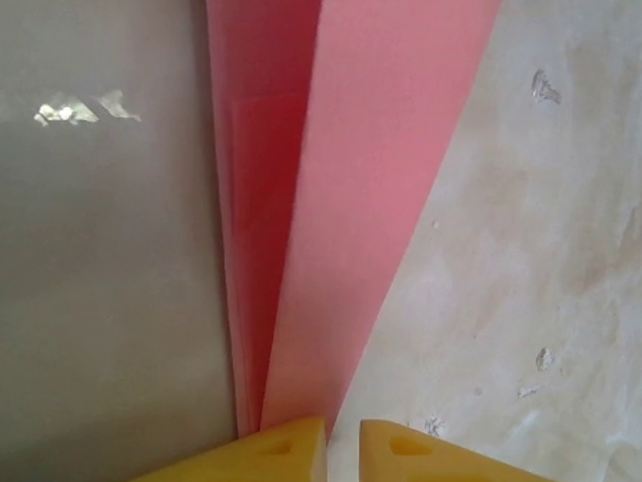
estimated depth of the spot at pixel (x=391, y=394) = 108 mm
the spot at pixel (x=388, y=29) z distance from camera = 66 mm
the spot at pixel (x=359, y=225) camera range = 78 mm
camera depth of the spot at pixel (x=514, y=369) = 139 mm
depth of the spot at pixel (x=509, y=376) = 138 mm
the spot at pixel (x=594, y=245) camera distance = 157 mm
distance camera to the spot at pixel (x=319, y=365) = 86 mm
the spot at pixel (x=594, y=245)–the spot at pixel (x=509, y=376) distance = 49 mm
